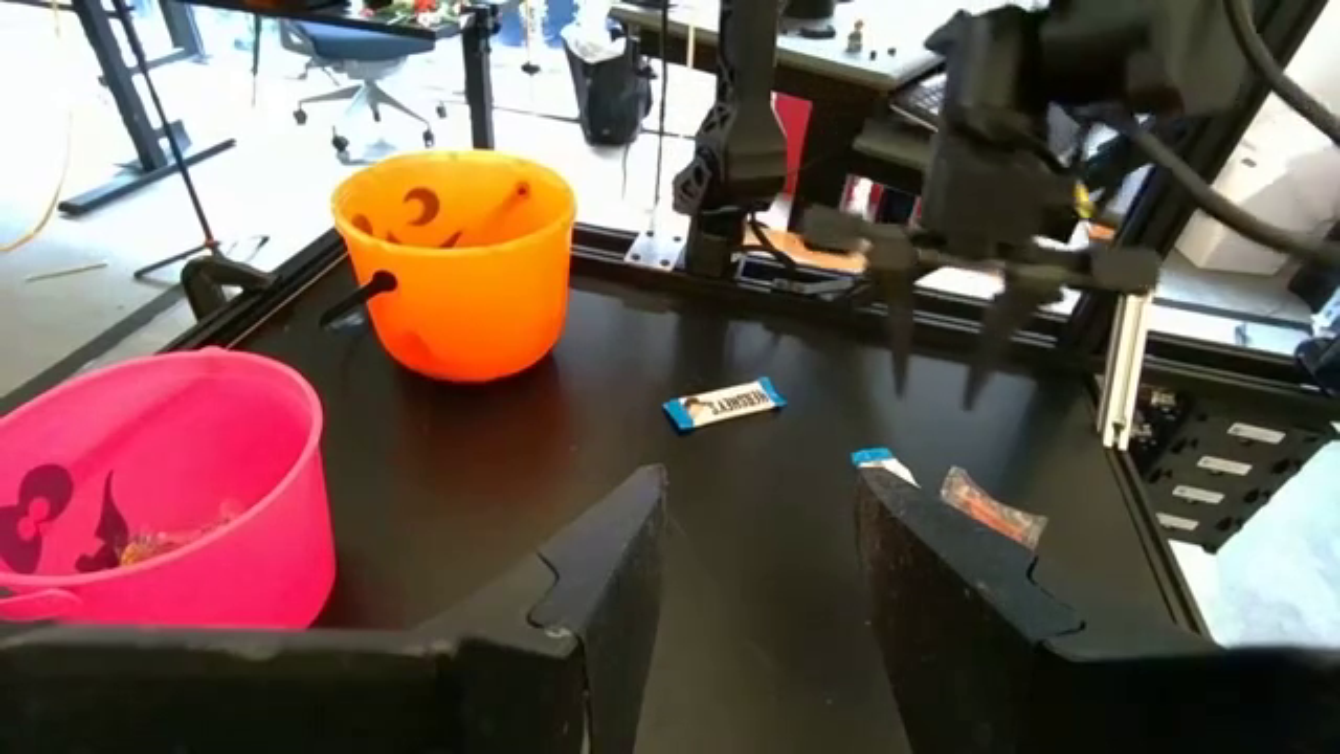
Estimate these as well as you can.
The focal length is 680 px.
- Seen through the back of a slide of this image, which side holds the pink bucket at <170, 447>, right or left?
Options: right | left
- right
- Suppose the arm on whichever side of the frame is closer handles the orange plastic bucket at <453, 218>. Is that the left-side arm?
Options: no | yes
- yes
